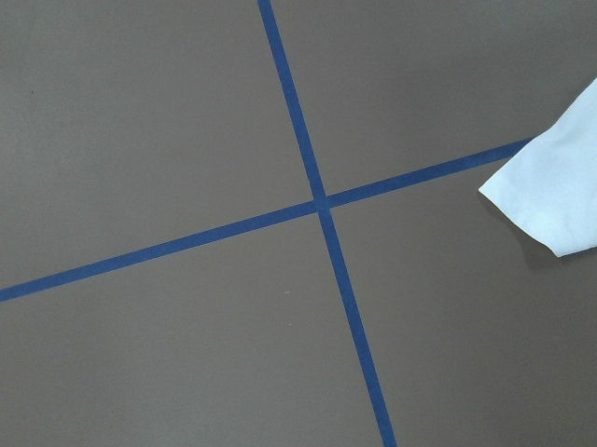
**Say whether the surface at (122,194) is located less than 50 cm from the camera that shot this.
A) No
B) Yes**
B

**what is distance of the surface at (291,381) to the camera
A) 24.6 cm
B) 34.7 cm
C) 48.9 cm**
B

**What's the as-the-crow-flies distance from the surface at (97,30) to the surface at (417,259)?
A) 32.8 cm
B) 15.9 cm**
A

